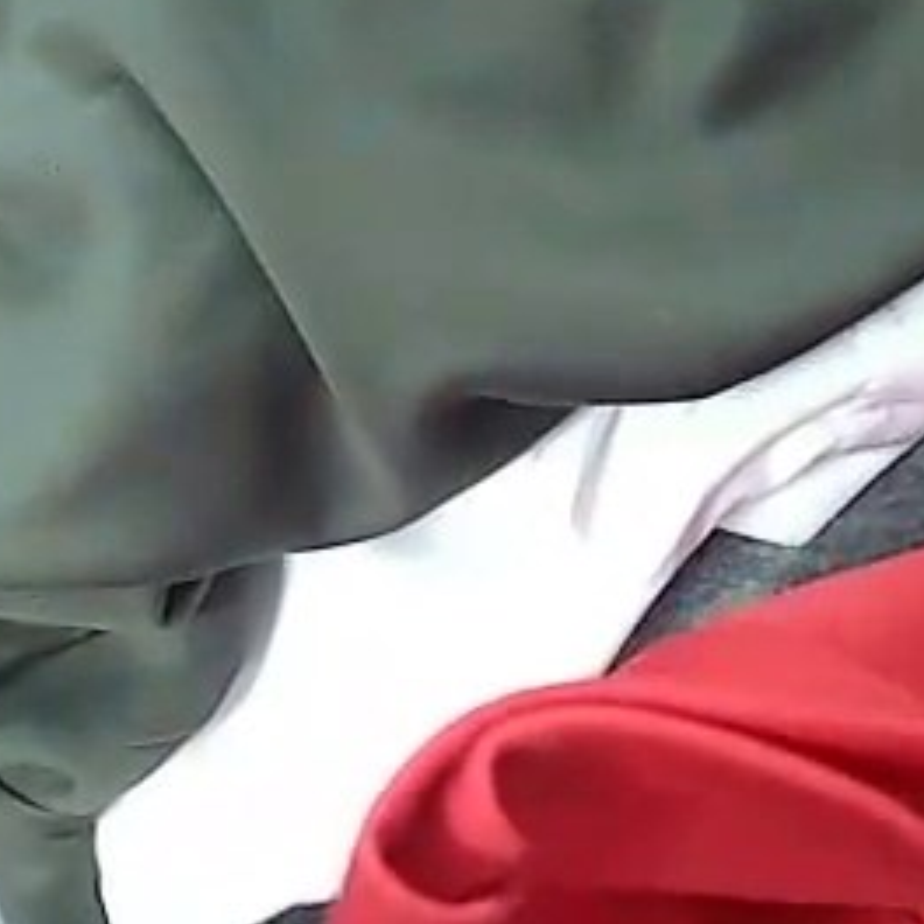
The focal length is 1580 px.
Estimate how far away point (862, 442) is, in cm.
23.4
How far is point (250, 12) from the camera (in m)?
0.200
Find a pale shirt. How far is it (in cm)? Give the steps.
Location: (379, 680)
Opposite edges: (102, 883), (816, 347)
Apparent size = √((816 − 102)² + (883 − 347)²) = 893 px
True size ≈ 13.5 cm
Distance = focal length × true size / apparent size = 1580 × 13.5 / 893 = 23.9 cm
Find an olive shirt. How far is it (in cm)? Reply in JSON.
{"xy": [274, 194], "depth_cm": 19.4}
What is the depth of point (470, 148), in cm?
20.6
